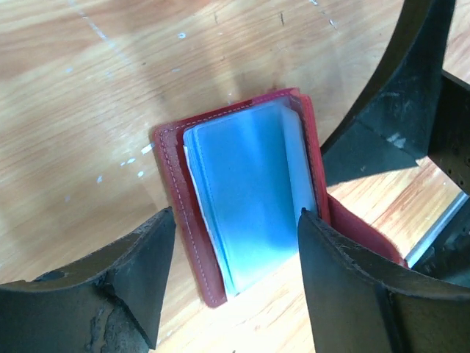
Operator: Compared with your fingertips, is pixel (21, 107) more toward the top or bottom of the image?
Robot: top
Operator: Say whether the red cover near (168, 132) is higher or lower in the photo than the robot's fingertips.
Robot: higher
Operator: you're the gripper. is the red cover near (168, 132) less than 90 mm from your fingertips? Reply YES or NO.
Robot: YES
